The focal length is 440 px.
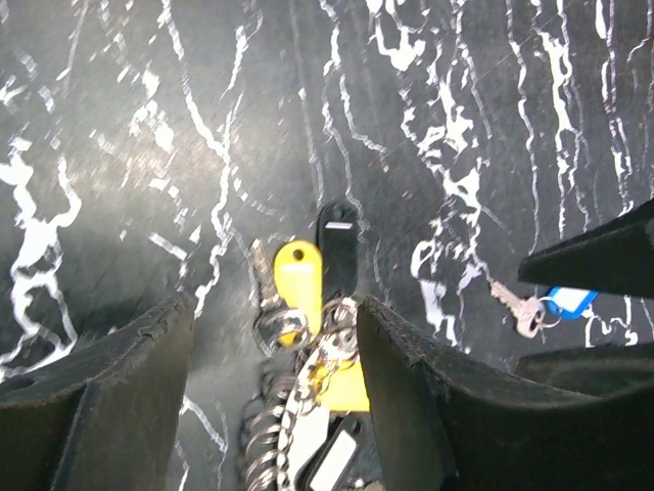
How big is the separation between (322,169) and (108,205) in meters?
0.099

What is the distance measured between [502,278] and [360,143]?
5.11 inches

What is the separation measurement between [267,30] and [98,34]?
7.2 cm

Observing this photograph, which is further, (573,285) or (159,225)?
(573,285)

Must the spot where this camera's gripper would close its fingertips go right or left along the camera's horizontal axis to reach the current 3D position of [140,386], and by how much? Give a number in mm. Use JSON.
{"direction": "left", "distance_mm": 21}

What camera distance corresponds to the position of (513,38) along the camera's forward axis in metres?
0.282

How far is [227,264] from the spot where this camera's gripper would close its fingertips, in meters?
0.052

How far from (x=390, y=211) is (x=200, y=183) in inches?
4.02

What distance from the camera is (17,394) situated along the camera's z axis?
6.1 centimetres

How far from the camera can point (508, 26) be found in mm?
279

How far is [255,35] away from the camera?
195mm

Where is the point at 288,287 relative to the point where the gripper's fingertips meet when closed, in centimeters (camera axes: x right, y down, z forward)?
(0.1, 0.0, 5.3)

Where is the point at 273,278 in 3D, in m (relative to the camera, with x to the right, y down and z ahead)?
(-0.025, 0.015, 0.203)

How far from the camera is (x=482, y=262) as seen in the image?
0.274 meters

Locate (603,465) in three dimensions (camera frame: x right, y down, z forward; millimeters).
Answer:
(26, 21, 44)

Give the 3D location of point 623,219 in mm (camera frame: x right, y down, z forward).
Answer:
(124, -11, 199)

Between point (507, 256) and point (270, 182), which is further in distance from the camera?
point (507, 256)

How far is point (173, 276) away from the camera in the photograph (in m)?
0.179

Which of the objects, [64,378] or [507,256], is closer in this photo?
[64,378]

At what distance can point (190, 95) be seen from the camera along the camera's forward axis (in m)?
0.181

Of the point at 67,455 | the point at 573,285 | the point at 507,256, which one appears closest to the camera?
the point at 67,455

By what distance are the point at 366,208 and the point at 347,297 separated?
46mm

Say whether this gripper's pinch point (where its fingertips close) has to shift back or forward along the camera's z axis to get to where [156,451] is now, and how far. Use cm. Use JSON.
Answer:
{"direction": "back", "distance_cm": 4.6}

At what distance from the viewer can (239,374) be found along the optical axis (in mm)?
196

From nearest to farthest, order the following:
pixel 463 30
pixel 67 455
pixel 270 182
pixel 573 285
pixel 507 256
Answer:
pixel 67 455, pixel 270 182, pixel 573 285, pixel 463 30, pixel 507 256

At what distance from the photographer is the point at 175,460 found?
0.597 ft

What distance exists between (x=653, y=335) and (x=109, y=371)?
0.429 m
